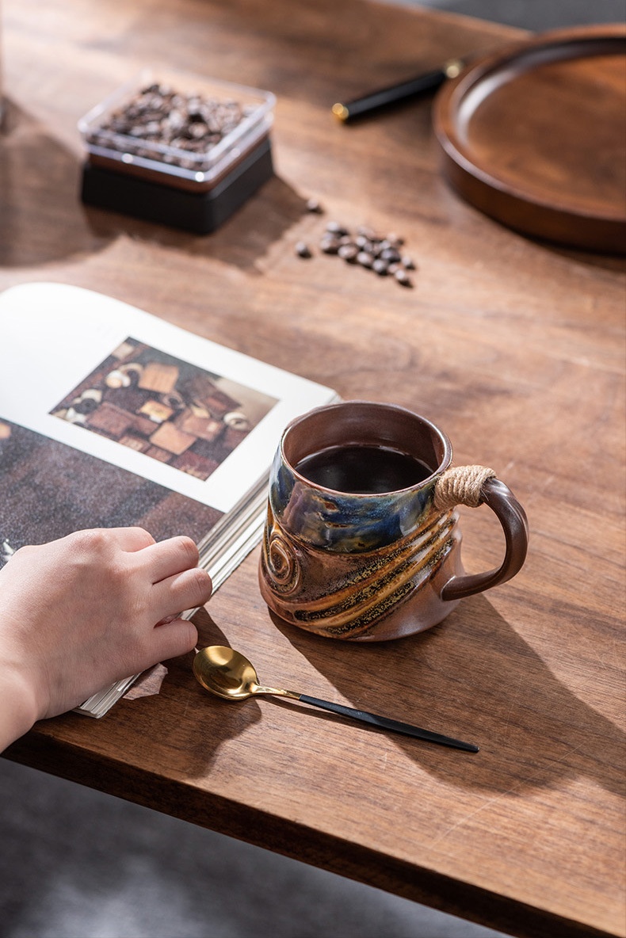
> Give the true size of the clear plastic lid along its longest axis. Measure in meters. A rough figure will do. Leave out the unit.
0.12
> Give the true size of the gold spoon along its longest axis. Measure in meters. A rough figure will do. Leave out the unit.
0.14
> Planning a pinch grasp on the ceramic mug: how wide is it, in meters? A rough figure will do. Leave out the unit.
0.12
